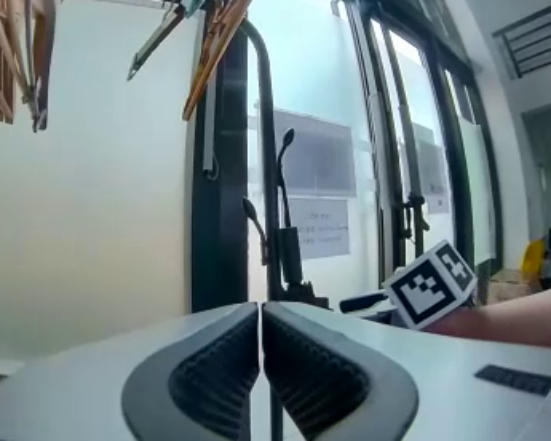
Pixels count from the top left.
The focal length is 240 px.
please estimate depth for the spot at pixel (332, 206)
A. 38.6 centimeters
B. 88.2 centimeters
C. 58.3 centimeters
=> B
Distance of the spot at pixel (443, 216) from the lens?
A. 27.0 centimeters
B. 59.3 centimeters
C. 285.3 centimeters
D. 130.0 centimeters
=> D
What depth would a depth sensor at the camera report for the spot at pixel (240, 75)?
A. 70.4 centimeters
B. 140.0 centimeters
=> A
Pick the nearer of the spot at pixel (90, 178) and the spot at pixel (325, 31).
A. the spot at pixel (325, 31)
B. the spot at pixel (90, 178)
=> B
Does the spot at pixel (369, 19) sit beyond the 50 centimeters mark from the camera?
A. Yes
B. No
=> A
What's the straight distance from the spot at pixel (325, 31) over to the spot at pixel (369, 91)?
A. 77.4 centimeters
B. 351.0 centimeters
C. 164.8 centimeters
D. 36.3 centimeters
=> D
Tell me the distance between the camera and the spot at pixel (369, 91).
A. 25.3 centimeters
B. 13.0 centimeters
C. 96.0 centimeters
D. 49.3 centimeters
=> C
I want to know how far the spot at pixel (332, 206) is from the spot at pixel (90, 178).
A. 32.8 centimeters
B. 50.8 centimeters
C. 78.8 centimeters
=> C
